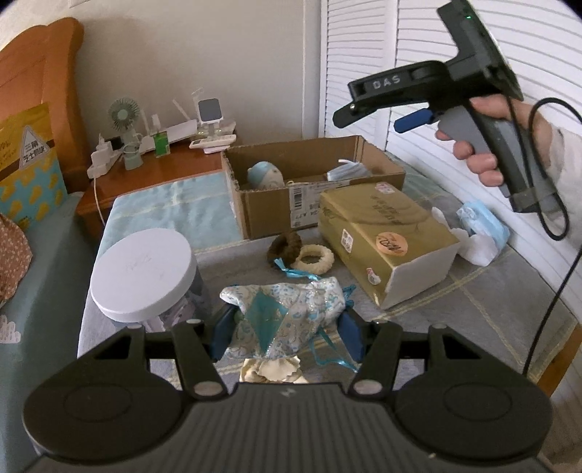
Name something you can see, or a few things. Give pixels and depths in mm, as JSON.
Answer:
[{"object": "cream scrunchie", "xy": [314, 258], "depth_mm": 299}, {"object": "gold box", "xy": [382, 233], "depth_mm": 234}, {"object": "brown scrunchie", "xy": [286, 245], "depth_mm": 295}, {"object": "white-lidded jar", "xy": [142, 269], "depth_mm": 195}, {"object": "blue-and-white patterned fabric pouch", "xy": [284, 314], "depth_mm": 136}]

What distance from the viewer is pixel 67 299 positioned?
0.449 metres

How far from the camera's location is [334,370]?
20.0 cm

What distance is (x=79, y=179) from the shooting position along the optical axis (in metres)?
0.627

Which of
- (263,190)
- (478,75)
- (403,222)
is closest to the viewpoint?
(478,75)

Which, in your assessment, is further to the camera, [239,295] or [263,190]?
[263,190]

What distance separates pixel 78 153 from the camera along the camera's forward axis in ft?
1.953

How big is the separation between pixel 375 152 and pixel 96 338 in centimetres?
43.8

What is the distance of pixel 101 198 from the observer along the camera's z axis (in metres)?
0.543

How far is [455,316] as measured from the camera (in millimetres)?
229

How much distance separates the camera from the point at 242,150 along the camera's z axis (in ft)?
1.243

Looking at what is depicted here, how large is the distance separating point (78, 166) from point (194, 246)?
635 millimetres

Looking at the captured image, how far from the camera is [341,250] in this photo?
0.927 feet

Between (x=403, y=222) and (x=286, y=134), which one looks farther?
(x=286, y=134)

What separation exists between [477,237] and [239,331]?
29.6 cm

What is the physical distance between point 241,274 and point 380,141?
19.73 inches

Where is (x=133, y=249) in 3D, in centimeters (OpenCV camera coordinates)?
(-13.6, 0.4, 21.3)

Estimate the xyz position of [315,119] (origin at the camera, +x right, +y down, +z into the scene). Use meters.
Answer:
(0.111, -0.493, 0.982)
